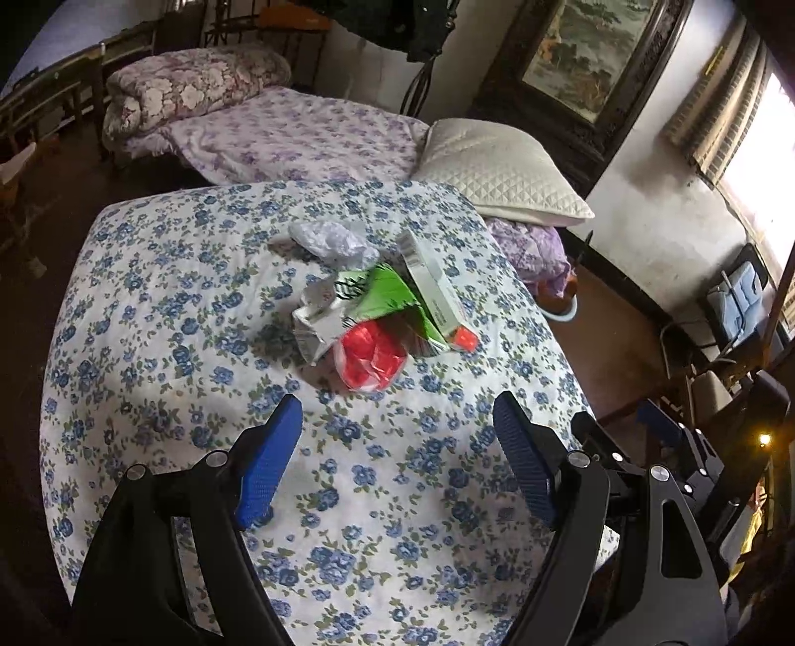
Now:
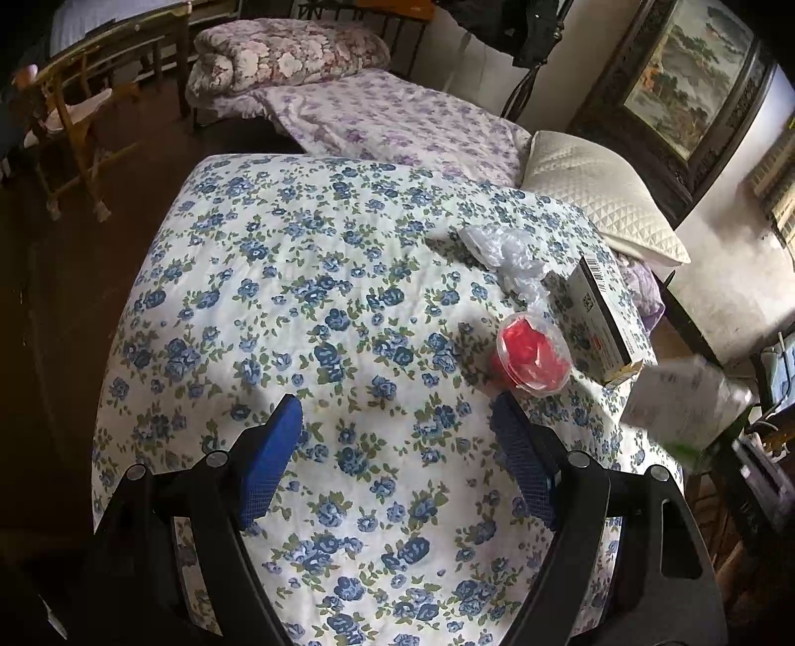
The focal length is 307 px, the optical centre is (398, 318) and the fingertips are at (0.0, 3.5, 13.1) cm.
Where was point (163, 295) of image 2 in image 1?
[74, 329]
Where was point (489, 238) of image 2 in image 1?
[310, 233]
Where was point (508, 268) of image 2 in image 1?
[338, 256]
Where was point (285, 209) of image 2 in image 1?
[157, 243]
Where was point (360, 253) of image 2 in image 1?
[210, 269]
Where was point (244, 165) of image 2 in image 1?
[129, 211]
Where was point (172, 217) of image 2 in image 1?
[78, 266]
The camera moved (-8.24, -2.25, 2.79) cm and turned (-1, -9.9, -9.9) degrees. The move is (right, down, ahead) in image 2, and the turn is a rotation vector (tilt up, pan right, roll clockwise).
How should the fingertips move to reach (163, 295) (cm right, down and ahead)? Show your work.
In image 1: (74, 329)
Lens distortion: too large to triangulate
Depth ≈ 16.2 cm
Right of the camera ≈ -15.8 cm
Down from the camera ≈ -1.5 cm
Offset = (right, down, depth) - fingertips = (-15.8, -1.5, 16.2) - (0.0, 3.5, 13.1) = (-15.8, -5.0, 3.1) cm
Is that point where the fingertips would close? no
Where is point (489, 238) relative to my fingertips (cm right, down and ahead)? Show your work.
In image 1: (310, 233)
Lens distortion: too large to triangulate
Depth ≈ 21.1 cm
Right of the camera ≈ 6.7 cm
Down from the camera ≈ -5.8 cm
Offset = (right, down, depth) - fingertips = (6.7, -5.8, 21.1) - (0.0, 3.5, 13.1) = (6.7, -9.3, 8.0) cm
Is that point where the fingertips would close? no
